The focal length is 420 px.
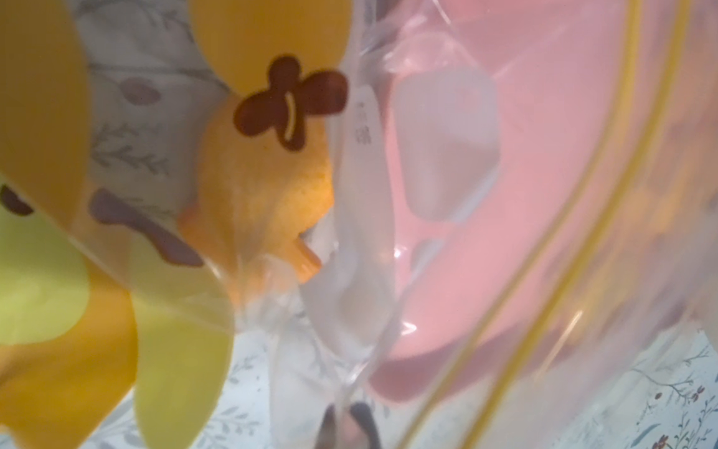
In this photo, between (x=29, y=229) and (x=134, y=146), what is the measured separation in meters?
0.03

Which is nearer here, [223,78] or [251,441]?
[223,78]

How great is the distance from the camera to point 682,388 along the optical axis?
0.31 metres

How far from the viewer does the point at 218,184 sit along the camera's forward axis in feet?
0.33

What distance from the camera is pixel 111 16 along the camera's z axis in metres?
0.08

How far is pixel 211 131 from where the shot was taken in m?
0.10

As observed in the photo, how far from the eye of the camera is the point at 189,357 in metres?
0.12

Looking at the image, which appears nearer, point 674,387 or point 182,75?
point 182,75

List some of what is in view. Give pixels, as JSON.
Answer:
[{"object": "resealable bag", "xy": [555, 151]}]

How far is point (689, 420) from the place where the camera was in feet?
1.13

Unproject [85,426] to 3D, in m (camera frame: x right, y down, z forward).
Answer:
(-0.071, 0.049, 0.111)

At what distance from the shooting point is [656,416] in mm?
310

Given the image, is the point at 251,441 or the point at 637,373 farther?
the point at 637,373

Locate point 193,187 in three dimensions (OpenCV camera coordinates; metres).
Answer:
(-0.042, -0.009, 0.103)

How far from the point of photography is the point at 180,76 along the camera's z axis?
9.1 cm

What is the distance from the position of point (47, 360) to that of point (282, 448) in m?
0.08

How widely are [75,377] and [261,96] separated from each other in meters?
0.08
